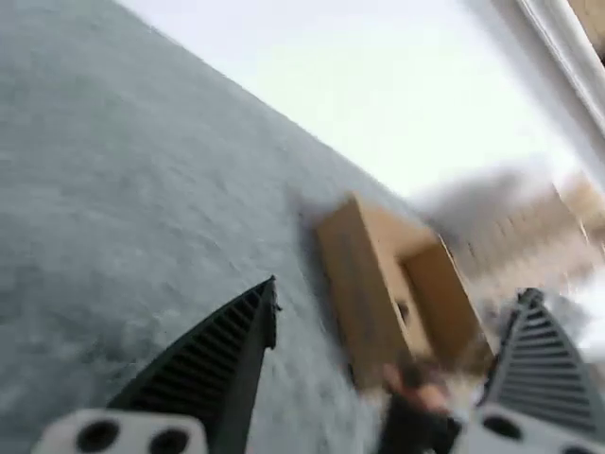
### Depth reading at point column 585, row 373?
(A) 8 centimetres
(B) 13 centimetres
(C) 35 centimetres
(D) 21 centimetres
A

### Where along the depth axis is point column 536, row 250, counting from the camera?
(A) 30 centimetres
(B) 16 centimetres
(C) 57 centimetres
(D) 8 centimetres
C

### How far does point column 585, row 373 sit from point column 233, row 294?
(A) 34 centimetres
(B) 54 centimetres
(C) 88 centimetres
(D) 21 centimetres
D

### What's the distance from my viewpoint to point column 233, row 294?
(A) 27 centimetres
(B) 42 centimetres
A

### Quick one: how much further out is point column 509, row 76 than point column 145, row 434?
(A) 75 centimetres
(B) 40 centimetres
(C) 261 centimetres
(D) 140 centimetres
B

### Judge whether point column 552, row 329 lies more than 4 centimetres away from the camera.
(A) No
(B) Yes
B

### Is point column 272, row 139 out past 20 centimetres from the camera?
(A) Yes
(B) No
A

